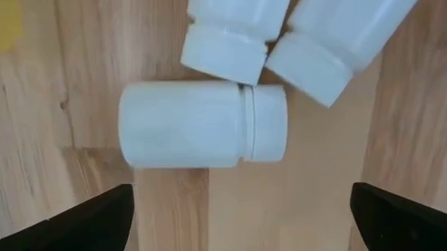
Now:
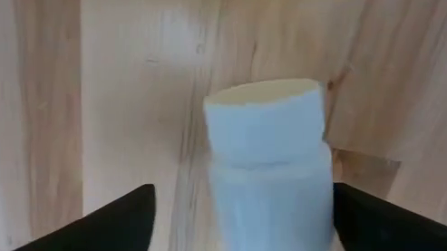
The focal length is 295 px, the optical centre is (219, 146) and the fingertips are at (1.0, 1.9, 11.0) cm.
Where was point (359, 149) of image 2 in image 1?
[99, 146]
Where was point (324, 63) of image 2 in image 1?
[52, 92]
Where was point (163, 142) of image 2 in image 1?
out of view
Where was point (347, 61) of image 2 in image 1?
[66, 89]
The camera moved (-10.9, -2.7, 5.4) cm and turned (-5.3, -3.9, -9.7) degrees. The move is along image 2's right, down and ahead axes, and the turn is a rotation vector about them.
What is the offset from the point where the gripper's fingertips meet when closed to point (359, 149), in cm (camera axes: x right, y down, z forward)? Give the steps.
Match in image 1: (99, 146)
Lens distortion: small
Corrected for the turn = (99, 146) rotated by (5.3, 3.9, 9.7) degrees = (125, 101)
Parallax in x = 125 - 359 = -234 px
Pixels from centre = 125 - 219 = -94 px
Depth = (focal length * move right - pixels from centre * move ahead) / parallax = (295 * (-10.9) - (-94) * 5.4) / (-234) = (-3215.5 - (-507.6)) / (-234) = -2707.9 / (-234) = 11.6 cm
Right of the camera = (x - centre x) * depth / focal length = (359 - 219) * 11.6 / 295 = 5.5 cm
Down from the camera = (y - centre y) * depth / focal length = (149 - 146) * 11.6 / 295 = 0.1 cm
Offset = (right, down, depth) - fingertips = (5.5, 0.1, 11.6) - (1.0, 1.9, 11.0) = (4.5, -1.8, 0.6) cm
Would closing now pinch that exact spot? maybe
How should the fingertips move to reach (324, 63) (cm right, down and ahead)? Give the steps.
Match in image 1: (52, 92)
Lens distortion: small
Corrected for the turn = (52, 92) rotated by (5.3, 3.9, 9.7) degrees = (87, 40)
Parallax in x = 87 - 324 = -237 px
Pixels from centre = 87 - 219 = -132 px
Depth = (focal length * move right - pixels from centre * move ahead) / parallax = (295 * (-10.9) - (-132) * 5.4) / (-237) = (-3215.5 - (-712.8)) / (-237) = -2502.7 / (-237) = 10.6 cm
Right of the camera = (x - centre x) * depth / focal length = (324 - 219) * 10.6 / 295 = 3.8 cm
Down from the camera = (y - centre y) * depth / focal length = (63 - 146) * 10.6 / 295 = -3.0 cm
Offset = (right, down, depth) - fingertips = (3.8, -3.0, 10.6) - (1.0, 1.9, 11.0) = (2.8, -4.9, -0.4) cm
Would closing now pinch that exact spot? no
